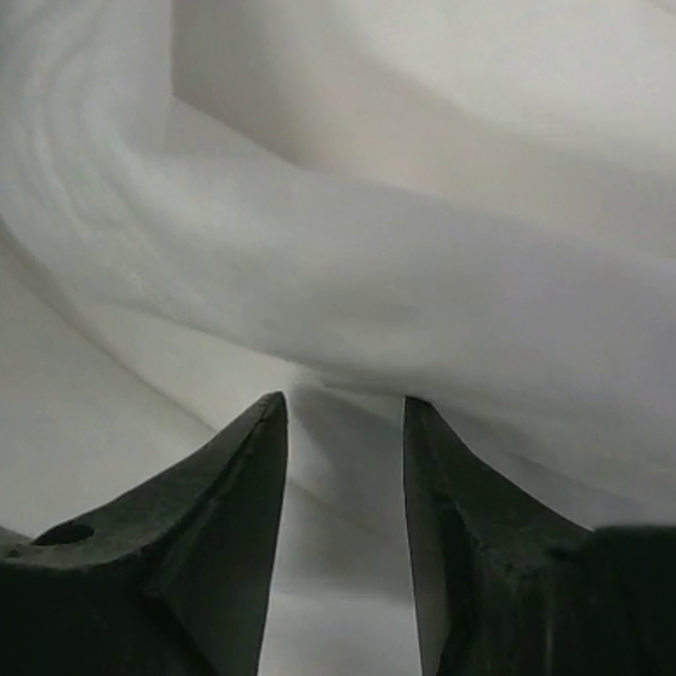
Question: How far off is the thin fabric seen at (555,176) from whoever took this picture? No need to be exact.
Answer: 13cm

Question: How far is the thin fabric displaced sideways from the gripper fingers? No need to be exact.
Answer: 4cm to the right

